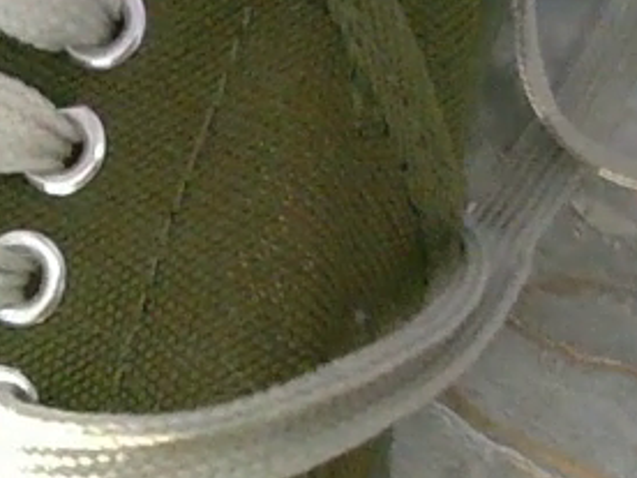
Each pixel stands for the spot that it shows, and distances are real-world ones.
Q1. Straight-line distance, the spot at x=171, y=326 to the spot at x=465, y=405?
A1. 8.4 cm

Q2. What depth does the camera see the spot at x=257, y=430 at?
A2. 6.8 cm

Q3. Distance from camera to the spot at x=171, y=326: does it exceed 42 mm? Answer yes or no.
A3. Yes

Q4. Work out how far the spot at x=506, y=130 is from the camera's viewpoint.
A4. 13.9 cm

